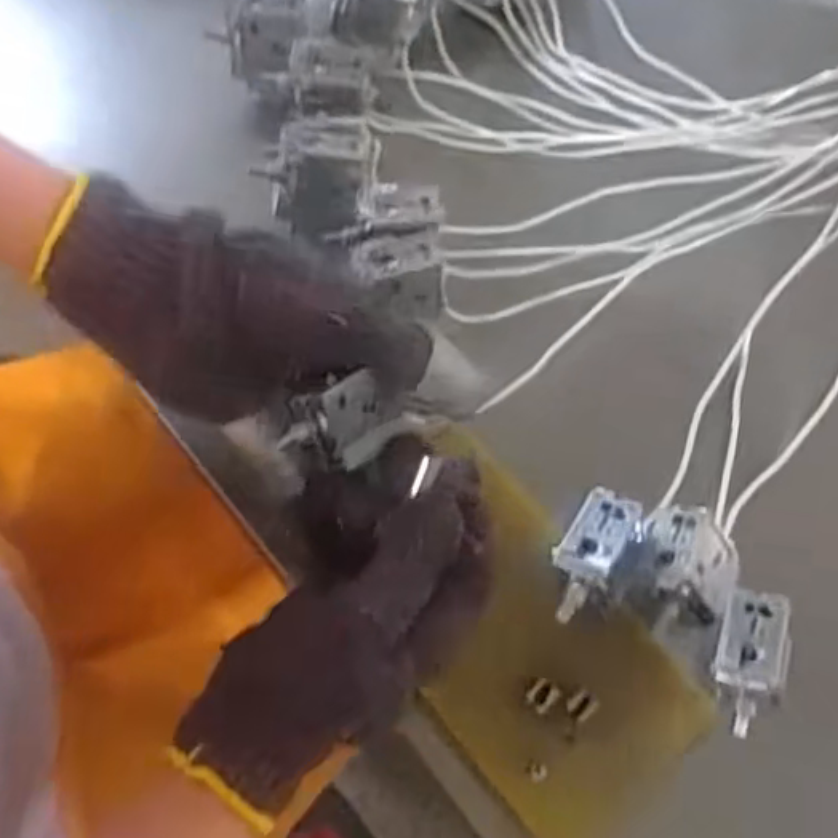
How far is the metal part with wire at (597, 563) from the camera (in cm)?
38.0
